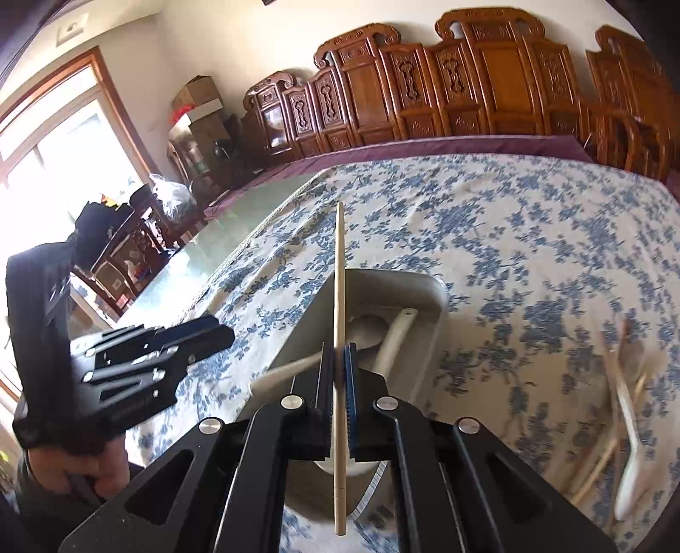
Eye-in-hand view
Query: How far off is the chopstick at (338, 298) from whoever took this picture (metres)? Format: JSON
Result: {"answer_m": 0.14}
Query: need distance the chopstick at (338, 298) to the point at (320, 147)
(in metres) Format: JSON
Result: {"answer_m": 1.54}
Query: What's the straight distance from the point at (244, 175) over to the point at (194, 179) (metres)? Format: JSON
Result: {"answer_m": 0.37}
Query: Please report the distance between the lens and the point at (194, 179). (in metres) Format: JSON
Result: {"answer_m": 1.48}
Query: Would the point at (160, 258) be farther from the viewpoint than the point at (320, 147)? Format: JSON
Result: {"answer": false}
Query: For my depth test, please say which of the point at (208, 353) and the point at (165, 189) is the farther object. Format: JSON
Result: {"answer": "point at (165, 189)"}
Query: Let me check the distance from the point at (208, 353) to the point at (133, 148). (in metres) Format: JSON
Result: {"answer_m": 2.35}
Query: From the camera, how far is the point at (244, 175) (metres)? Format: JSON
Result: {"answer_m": 1.68}
